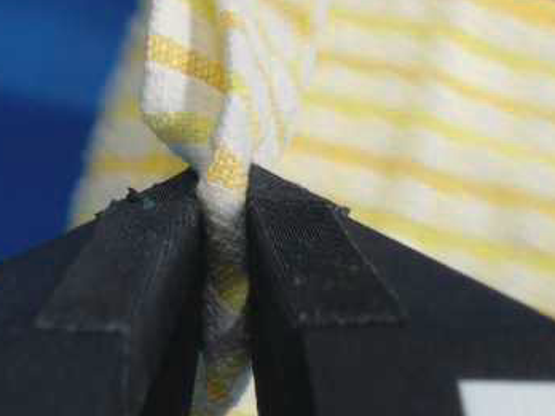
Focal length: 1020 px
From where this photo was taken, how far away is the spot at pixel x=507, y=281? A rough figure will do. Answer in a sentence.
The camera is separated from the spot at pixel x=507, y=281 by 23 centimeters.
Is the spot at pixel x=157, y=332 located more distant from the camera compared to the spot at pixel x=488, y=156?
nope
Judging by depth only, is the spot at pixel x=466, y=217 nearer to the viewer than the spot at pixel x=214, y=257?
nope
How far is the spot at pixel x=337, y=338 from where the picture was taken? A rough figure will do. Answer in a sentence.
In camera coordinates, the spot at pixel x=337, y=338 has a depth of 9 centimeters.
